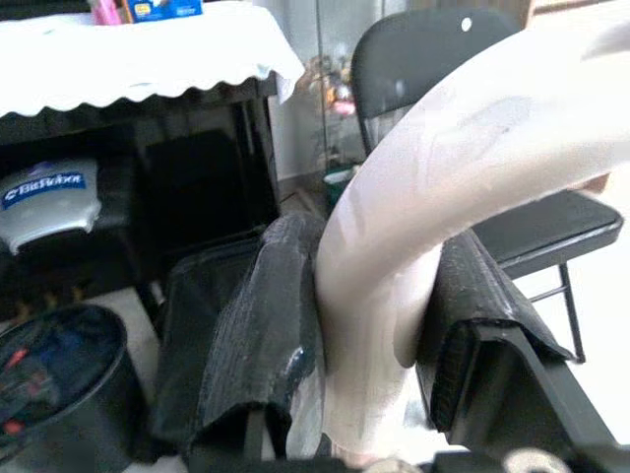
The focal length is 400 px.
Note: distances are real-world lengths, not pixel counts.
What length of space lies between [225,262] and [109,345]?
0.988ft

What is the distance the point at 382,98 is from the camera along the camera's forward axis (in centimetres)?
76.1

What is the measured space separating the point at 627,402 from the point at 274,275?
3.512 feet

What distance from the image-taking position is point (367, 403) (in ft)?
0.268

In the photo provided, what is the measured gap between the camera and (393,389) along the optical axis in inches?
3.10

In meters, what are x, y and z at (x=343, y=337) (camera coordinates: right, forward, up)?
(0.005, 0.069, -0.019)

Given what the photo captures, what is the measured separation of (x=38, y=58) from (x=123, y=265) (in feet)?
1.291

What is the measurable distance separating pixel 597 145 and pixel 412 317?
0.037m

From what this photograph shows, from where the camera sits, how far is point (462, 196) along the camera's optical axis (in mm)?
63

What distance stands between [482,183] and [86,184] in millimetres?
859

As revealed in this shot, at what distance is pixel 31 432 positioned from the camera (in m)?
0.603

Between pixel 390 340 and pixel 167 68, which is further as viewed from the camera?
pixel 167 68

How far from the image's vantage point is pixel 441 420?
0.068 meters

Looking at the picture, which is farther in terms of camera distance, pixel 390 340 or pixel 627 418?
pixel 627 418

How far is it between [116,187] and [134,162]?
7.29 inches

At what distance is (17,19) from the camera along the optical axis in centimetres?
79.6

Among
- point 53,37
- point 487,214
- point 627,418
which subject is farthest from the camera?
point 627,418

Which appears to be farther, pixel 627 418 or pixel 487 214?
pixel 627 418

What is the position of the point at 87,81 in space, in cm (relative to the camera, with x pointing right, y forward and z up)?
(-38.2, 65.7, 24.9)

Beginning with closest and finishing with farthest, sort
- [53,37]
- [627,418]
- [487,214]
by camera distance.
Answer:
[487,214] → [53,37] → [627,418]

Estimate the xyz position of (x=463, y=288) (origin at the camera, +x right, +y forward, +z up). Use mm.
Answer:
(23, 62, -9)

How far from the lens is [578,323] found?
885 millimetres

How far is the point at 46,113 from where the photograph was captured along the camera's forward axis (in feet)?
2.182
